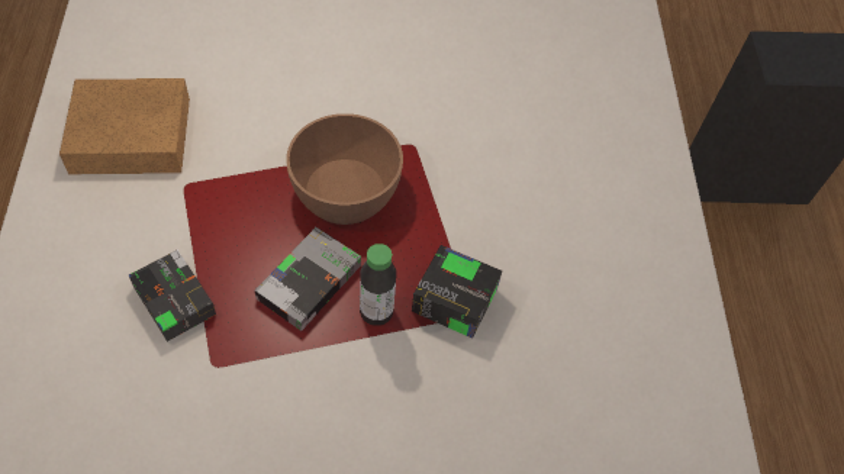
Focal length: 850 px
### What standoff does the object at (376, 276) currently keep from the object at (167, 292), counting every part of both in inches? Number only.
7.5

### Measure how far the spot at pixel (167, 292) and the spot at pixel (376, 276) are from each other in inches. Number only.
11.2

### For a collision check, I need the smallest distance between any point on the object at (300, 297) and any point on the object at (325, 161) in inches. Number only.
0.7

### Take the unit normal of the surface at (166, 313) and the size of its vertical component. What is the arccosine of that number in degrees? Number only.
0

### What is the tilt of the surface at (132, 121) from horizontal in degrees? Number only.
0

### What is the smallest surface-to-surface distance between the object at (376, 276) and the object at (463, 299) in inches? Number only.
1.0

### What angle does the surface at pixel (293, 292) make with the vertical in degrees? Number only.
90

